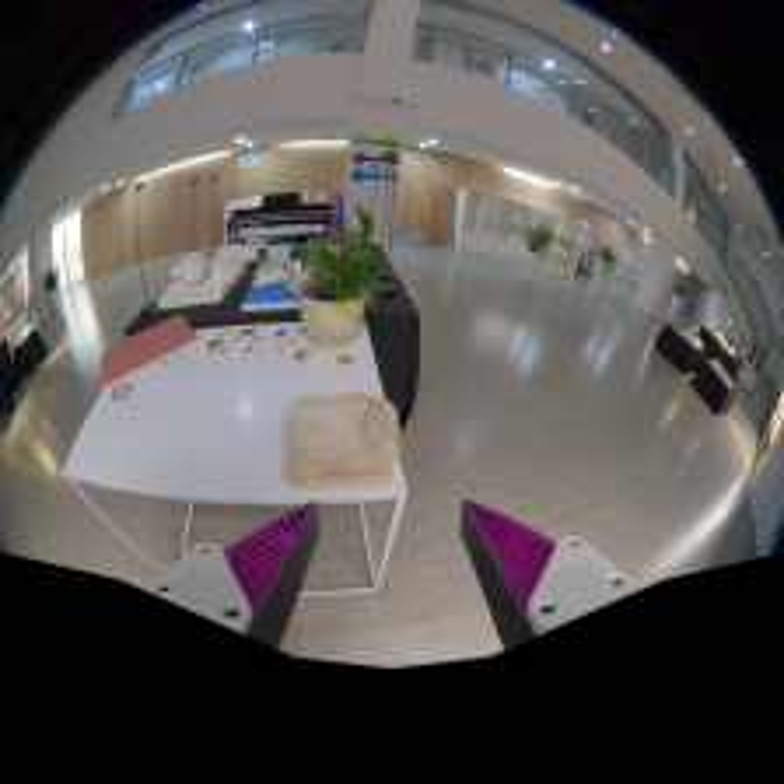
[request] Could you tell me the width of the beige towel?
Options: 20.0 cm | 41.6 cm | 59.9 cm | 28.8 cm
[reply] 20.0 cm
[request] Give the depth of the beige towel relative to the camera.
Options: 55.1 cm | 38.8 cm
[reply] 55.1 cm
